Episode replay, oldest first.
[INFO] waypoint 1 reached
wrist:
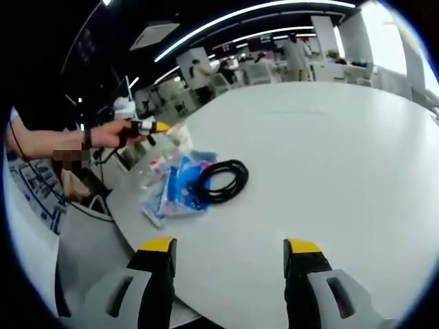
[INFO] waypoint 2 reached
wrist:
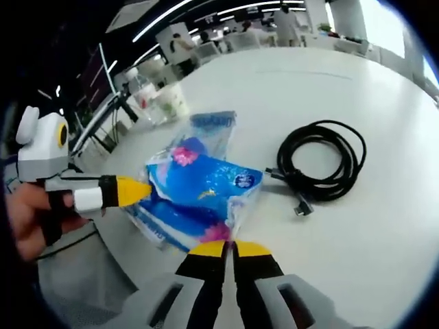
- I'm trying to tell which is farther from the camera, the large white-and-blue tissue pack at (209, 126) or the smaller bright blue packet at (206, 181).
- the large white-and-blue tissue pack
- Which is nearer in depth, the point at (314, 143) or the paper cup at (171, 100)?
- the point at (314, 143)
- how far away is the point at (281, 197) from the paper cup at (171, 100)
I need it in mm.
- 288 mm
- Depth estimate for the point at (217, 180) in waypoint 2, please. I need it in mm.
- 155 mm
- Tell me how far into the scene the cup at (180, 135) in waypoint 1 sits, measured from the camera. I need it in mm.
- 428 mm
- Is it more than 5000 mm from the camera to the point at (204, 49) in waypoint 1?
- no
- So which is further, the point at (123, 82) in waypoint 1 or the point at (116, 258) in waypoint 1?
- the point at (123, 82) in waypoint 1
